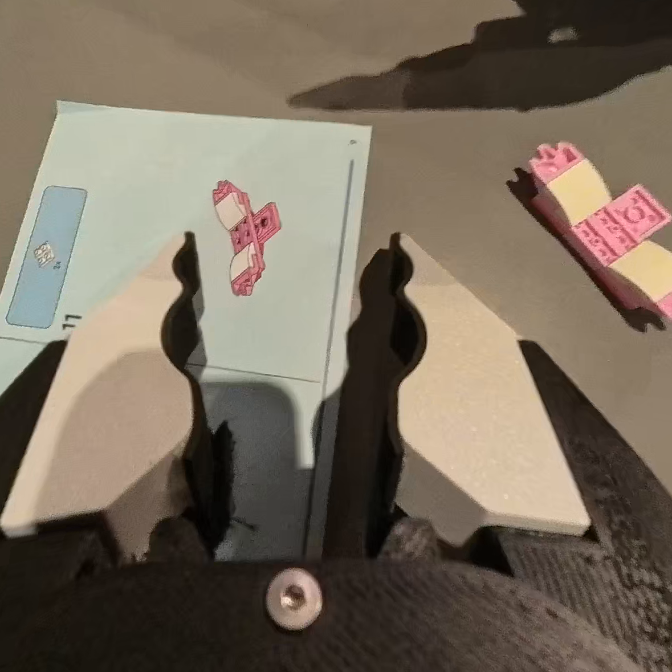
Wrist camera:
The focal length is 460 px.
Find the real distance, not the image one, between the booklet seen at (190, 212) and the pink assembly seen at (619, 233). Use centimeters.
14.9 cm
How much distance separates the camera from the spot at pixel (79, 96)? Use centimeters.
16.9 cm
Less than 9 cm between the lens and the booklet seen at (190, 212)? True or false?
false
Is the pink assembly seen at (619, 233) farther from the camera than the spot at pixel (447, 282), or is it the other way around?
the pink assembly seen at (619, 233)
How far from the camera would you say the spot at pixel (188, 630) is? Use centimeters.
5.0 cm
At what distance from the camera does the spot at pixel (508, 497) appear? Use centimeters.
7.0 cm
